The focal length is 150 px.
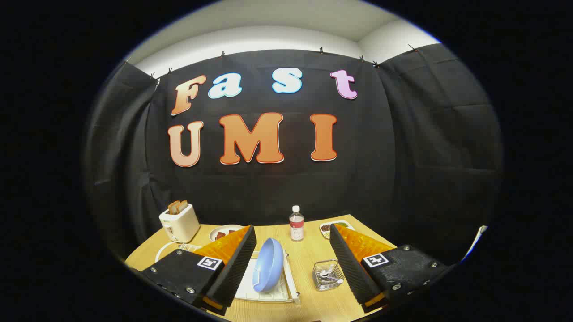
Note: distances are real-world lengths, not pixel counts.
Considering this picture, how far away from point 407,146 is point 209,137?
3.806 ft

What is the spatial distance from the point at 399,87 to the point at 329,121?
607 millimetres

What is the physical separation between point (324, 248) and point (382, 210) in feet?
1.92

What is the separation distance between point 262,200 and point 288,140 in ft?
1.30

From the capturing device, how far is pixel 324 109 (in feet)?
2.50

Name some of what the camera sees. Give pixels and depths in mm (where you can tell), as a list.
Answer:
- light blue plate (269,264)
- small wire basket (326,275)
- water bottle (297,223)
- white toaster (180,222): 435 mm
- food dish (325,228): 602 mm
- white dish rack (289,283)

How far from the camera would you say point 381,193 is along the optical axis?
795mm

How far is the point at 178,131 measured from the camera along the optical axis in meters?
0.67

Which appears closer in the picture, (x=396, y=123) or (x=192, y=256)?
(x=192, y=256)

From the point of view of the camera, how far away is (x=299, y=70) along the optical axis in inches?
28.24

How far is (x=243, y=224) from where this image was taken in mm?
770

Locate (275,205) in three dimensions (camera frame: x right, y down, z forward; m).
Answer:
(-0.082, 0.240, 0.780)

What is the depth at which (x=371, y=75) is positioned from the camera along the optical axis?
72.3cm

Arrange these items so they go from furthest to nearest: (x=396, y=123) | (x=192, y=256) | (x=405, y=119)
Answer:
1. (x=396, y=123)
2. (x=405, y=119)
3. (x=192, y=256)

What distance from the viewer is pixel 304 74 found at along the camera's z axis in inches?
28.55

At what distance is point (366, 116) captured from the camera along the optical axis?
785 mm

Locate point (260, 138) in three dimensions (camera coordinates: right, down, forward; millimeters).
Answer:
(-155, -168, 739)

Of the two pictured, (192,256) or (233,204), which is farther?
(233,204)
